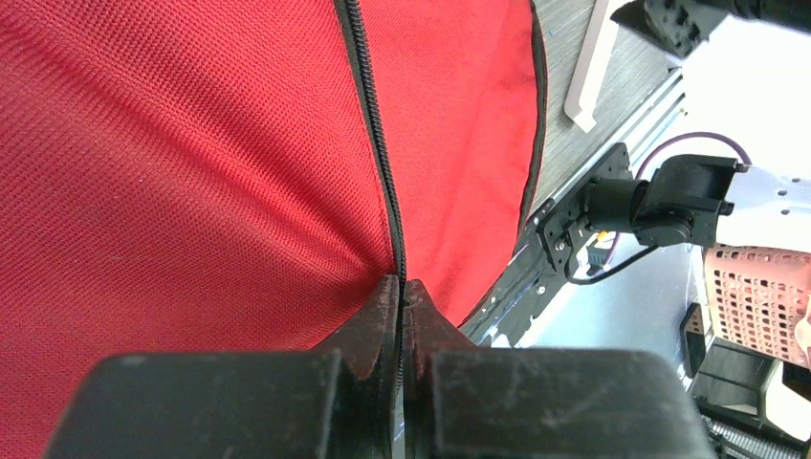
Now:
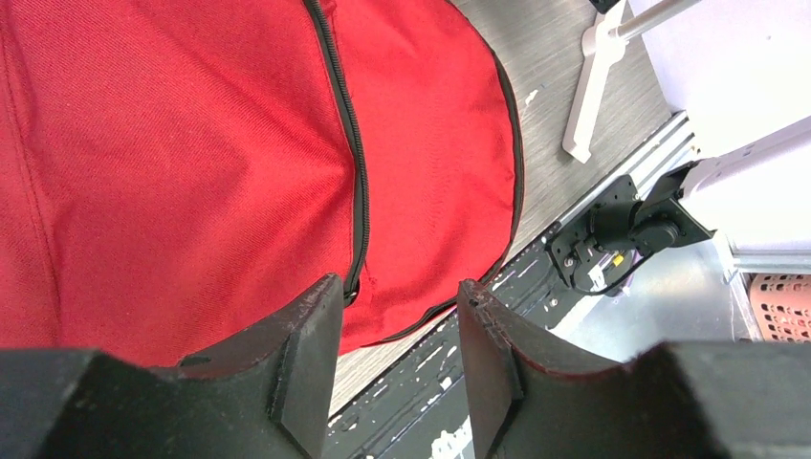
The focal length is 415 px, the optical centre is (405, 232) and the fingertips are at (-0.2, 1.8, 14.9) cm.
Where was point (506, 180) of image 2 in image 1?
[519, 180]
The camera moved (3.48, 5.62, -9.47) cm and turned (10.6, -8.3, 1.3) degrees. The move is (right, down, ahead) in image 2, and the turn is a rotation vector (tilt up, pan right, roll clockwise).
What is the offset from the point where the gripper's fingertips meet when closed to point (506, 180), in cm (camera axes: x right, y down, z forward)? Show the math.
Match in image 1: (519, 180)
Lens distortion: small
With the camera's turn undone = (519, 180) rotated by (-10.6, 8.3, -1.3) degrees = (586, 253)
Shift in x = 586 - 506 = 80 px
Pixels from centre = 586 - 405 = 181 px
Depth = (focal length * move right - pixels from centre * move ahead) / shift = (415 * 3.48 - 181 * (-9.47)) / 80 = (1444.2 - (-1714.07)) / 80 = 3158.27 / 80 = 39.5 cm
Right of the camera = (x - centre x) * depth / focal length = (506 - 405) * 39.5 / 415 = 9.6 cm
Down from the camera = (y - centre y) * depth / focal length = (180 - 232) * 39.5 / 415 = -4.9 cm
From the fingertips = (right, down, depth) - fingertips = (9.6, -4.9, 39.5) - (-0.2, 1.8, 14.9) = (9.8, -6.7, 24.6) cm
Would closing now pinch that exact spot? no
